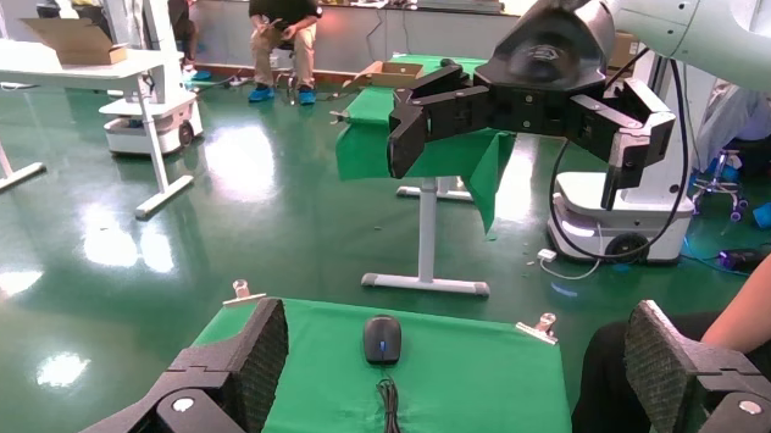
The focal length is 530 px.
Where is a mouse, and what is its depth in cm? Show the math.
Position in the image: (383, 338)
Endpoints: (382, 316), (382, 364)
Apparent size = 364 - 316 = 48 px
Actual size ≈ 7.9 cm
Distance = focal length · actual size / apparent size = 530 · 7.9 / 48 = 87.2 cm
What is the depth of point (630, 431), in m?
0.803
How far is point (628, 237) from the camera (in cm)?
223.6
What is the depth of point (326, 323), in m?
0.912
